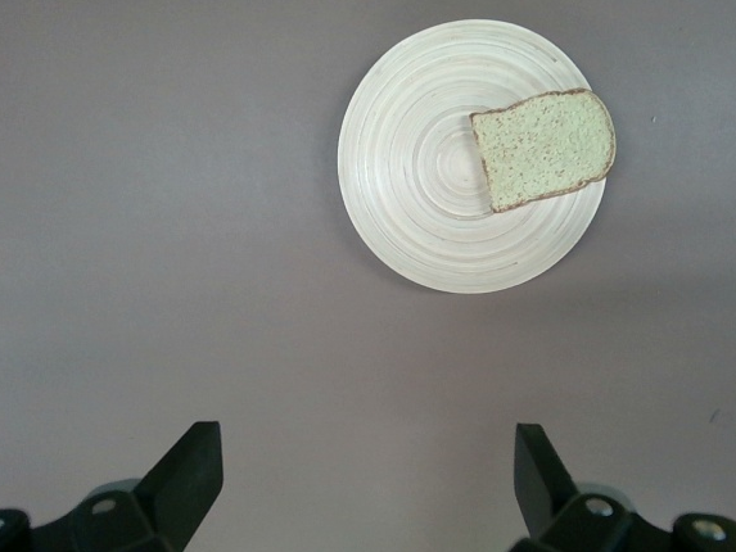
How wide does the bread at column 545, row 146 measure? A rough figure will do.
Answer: I'd put it at 14 cm.
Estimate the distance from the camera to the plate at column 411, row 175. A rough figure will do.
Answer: The plate at column 411, row 175 sits about 59 cm away.
